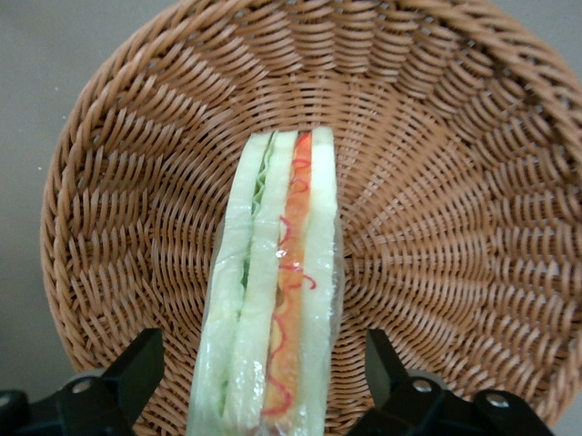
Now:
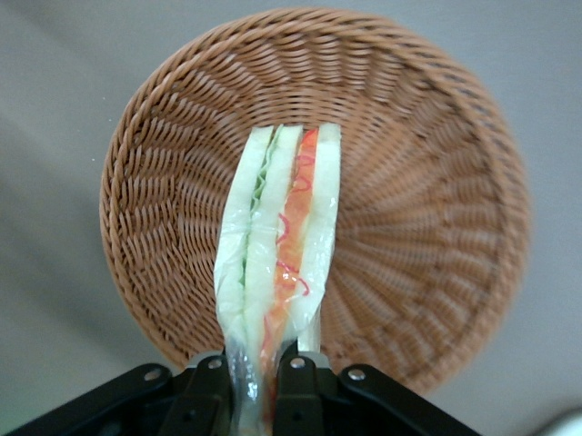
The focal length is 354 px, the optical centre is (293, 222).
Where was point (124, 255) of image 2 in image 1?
[74, 296]
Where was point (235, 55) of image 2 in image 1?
[235, 27]
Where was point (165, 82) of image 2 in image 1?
[139, 57]
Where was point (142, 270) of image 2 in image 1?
[99, 315]
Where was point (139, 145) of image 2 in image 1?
[100, 147]
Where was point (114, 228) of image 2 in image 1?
[60, 259]
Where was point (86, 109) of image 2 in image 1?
[32, 103]
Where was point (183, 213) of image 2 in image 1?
[158, 239]
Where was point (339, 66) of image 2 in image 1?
[369, 50]
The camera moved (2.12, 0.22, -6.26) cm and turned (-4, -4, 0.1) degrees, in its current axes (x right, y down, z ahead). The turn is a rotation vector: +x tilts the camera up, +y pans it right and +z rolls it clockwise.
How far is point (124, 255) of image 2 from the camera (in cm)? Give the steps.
Same point in image 1: (74, 296)
Lens distortion: small
With the camera's turn undone = (74, 296) rotated by (4, 4, -0.1) degrees = (109, 269)
Disparity in x = 109 − 124 = -15 px
Pixels from centre = 109 − 293 = -184 px
Depth = (focal length × move right − pixels from centre × move ahead) ÷ disparity = (354 × 2.12 − (-184) × (-6.26)) ÷ (-15) = (750.48 − 1151.84) ÷ (-15) = -401.36 ÷ (-15) = 26.8 cm
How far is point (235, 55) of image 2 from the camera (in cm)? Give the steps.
Same point in image 1: (235, 27)
Lens distortion: small
With the camera's turn undone = (235, 27) rotated by (4, 4, -0.1) degrees = (258, -4)
Disparity in y = -4 − 55 = -59 px
Pixels from centre = -4 − 222 = -226 px
Depth = (focal length × move down − pixels from centre × move ahead) ÷ disparity = (354 × 0.22 − (-226) × (-6.26)) ÷ (-59) = (77.88 − 1414.76) ÷ (-59) = -1336.88 ÷ (-59) = 22.7 cm
